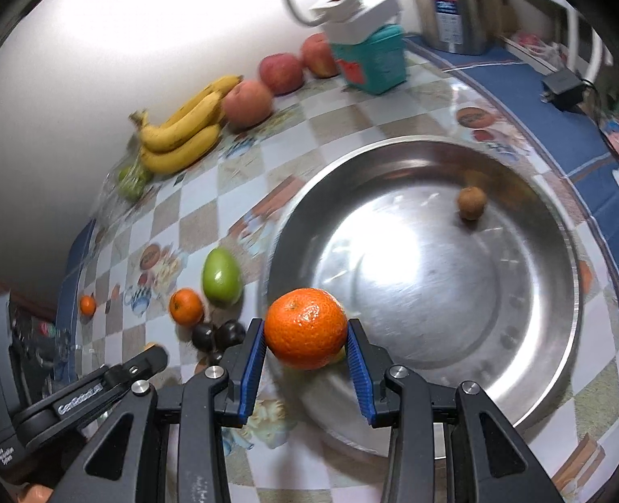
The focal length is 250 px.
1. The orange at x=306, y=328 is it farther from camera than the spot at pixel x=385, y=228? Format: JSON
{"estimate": false}
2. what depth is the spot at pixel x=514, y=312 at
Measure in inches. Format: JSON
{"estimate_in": 5.0}
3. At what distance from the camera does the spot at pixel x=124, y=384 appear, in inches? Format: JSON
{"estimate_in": 4.3}
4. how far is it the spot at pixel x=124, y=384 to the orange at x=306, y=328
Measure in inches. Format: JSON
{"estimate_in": 5.1}
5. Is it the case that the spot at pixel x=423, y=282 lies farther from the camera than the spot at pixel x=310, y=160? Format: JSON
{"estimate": false}
